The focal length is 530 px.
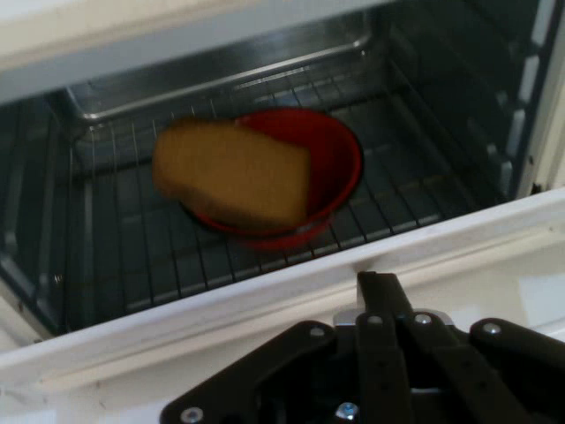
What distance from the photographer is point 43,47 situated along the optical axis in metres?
0.230

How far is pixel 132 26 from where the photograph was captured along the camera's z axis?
0.764ft

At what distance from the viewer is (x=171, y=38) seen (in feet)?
0.784

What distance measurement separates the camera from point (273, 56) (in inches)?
22.33

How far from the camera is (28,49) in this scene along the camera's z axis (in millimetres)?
229

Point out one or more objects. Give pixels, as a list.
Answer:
- wire rack (131, 266)
- red bowl (341, 168)

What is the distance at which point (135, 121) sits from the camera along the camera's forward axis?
1.820 ft

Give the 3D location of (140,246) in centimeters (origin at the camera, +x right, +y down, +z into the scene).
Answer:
(-11.6, 2.9, 43.6)

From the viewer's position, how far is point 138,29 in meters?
0.234

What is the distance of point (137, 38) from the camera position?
0.775 ft

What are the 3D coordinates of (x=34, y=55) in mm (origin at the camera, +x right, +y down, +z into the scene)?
(-107, -67, 231)
